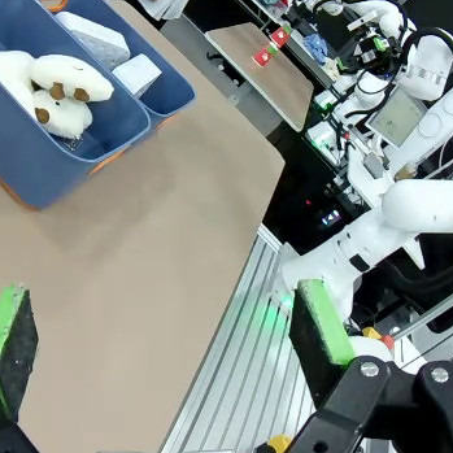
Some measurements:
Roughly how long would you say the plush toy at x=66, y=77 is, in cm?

9.7 cm

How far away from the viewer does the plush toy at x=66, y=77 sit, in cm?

53.4 cm

